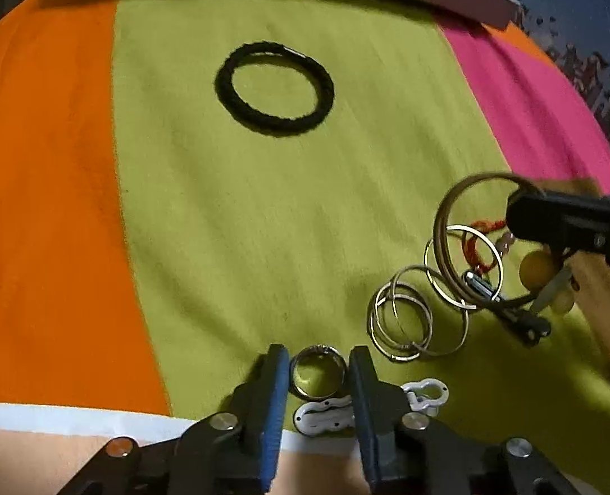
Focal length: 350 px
Pixel 317,455 is how far from the camera?
[A] 185 mm
[B] 94 mm
B
Would pixel 334,474 be more than 200 mm from the camera in this shot?
[A] Yes
[B] No
B
How much distance separates the camera from pixel 234,175?
[A] 138 mm
[B] 68 mm
A
Measure how far pixel 234,175 and pixel 487,489 are from each other.
[A] 280 mm
[B] 68 mm
[C] 138 mm
C
Which is at a greater distance from the camera, pixel 422,403 or pixel 196,10?
[A] pixel 422,403
[B] pixel 196,10
B
Is pixel 360,400 farther from the camera than pixel 487,489, or is it the other way around?
[A] pixel 360,400
[B] pixel 487,489
A
How long would a straight line from pixel 360,400 to pixel 334,474 be?
[A] 12 mm
[B] 46 mm
[C] 19 mm
[D] 30 mm
D
